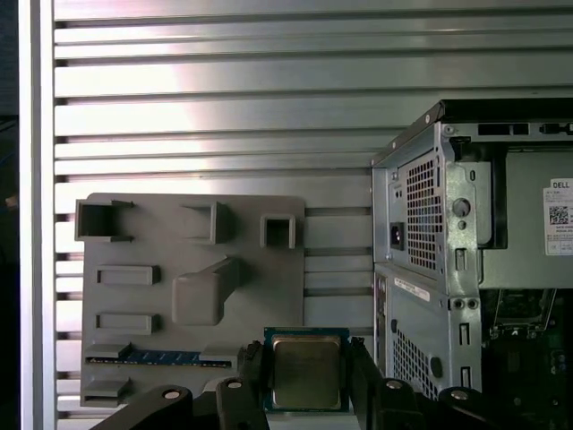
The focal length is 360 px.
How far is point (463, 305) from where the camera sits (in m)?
0.180

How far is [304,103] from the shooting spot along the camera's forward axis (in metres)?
0.357

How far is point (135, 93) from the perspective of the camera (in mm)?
360

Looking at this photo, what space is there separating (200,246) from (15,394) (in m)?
1.241

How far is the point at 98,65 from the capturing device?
363 mm

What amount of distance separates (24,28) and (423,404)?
480 millimetres

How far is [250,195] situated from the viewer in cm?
35.1

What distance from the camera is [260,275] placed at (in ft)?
1.143

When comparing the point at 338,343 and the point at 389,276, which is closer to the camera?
the point at 338,343

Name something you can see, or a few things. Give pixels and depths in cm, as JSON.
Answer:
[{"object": "holder", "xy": [193, 229], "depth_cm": 35.0}, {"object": "cpu", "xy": [306, 372], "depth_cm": 15.0}, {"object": "memory stick", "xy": [157, 356], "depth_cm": 33.7}]

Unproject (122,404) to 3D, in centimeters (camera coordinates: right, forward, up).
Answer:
(-15.8, 33.6, -17.7)

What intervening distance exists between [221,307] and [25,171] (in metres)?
0.289

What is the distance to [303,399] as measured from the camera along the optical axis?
15.0cm

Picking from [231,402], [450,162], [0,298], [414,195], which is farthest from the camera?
[0,298]

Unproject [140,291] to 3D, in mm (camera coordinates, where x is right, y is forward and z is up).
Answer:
(-145, 349, -71)

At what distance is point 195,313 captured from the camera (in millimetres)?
207

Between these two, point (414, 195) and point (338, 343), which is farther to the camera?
point (414, 195)

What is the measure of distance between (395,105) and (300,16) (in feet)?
0.436
